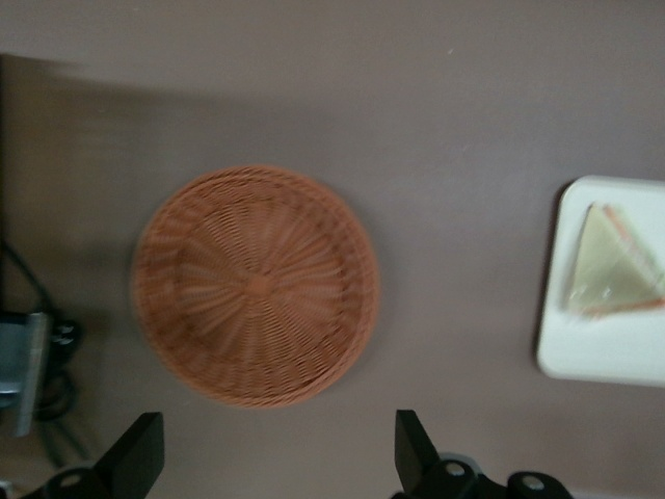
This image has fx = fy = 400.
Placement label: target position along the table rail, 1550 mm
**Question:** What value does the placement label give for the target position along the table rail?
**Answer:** The placement label gives a target position of 1550 mm.

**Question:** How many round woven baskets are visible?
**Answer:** One basket

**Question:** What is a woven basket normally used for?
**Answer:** Holding or serving items

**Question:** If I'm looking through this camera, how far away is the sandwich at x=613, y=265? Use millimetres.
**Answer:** ~532 millimeters

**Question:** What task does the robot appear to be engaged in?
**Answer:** The robot appears to be set up to move a wrapped food item between a tray and a basket.

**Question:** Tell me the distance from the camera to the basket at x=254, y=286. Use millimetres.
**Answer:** ~511 millimeters

